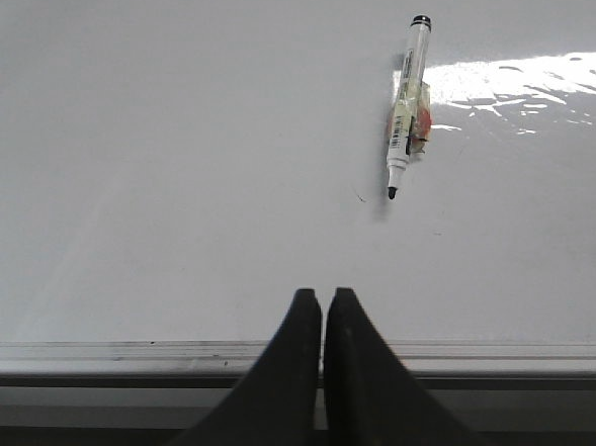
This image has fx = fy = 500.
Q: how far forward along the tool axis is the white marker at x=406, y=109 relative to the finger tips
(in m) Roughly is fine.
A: The along-axis distance from the fingertips to the white marker at x=406, y=109 works out to 0.23 meters.
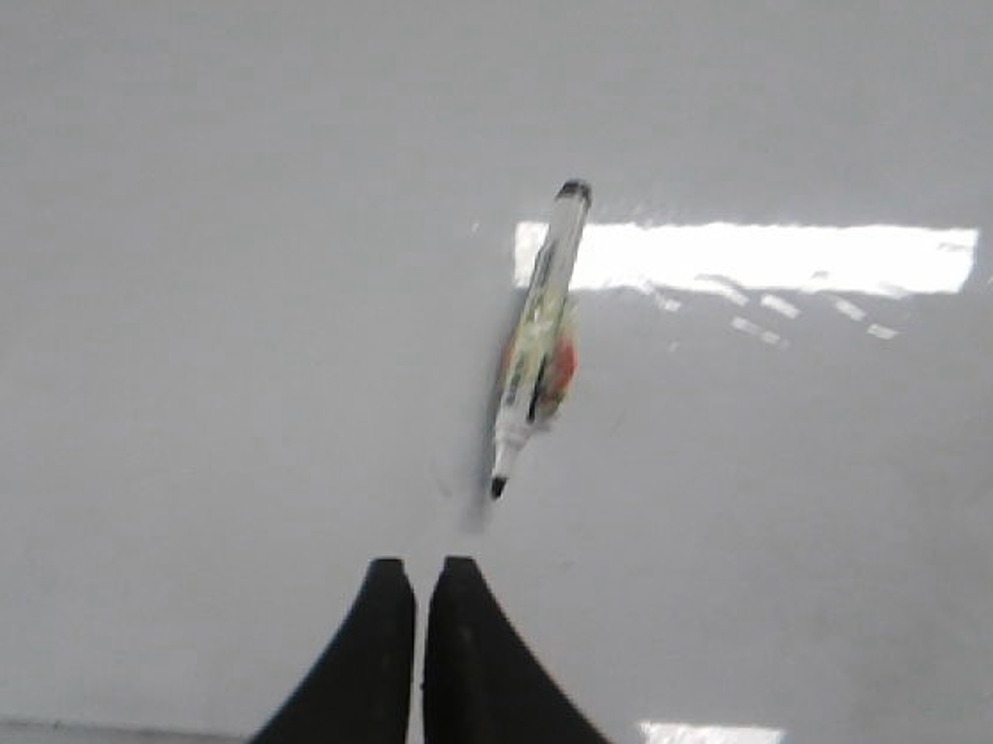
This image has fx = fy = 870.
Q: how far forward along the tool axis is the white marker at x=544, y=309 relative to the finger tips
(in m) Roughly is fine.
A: The along-axis distance from the fingertips to the white marker at x=544, y=309 works out to 0.25 meters.
